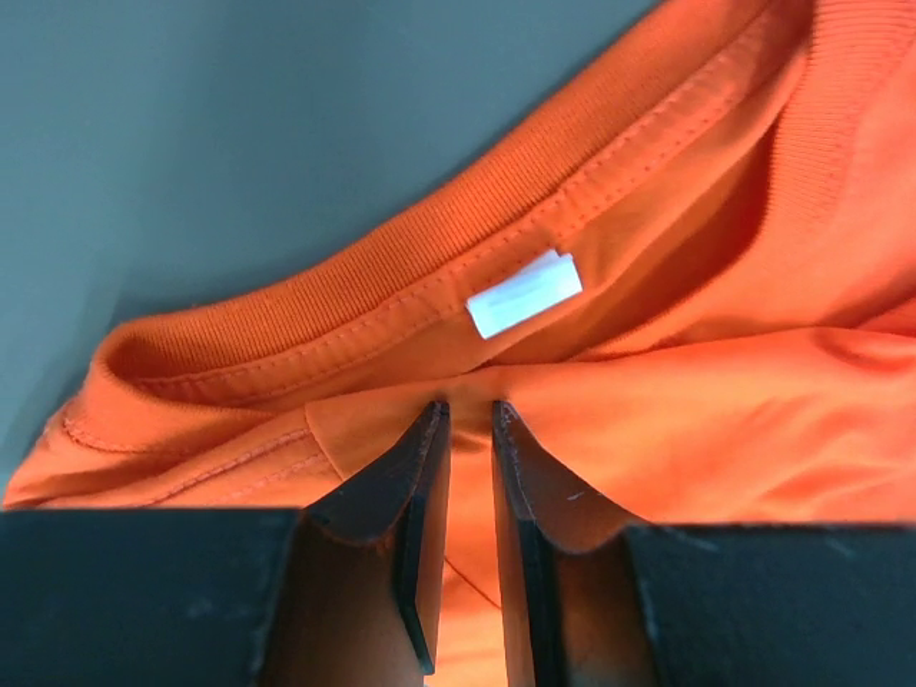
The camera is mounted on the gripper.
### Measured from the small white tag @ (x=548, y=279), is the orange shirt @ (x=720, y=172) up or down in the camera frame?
up

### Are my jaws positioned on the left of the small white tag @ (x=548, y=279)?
yep

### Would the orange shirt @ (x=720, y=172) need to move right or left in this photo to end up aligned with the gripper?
left

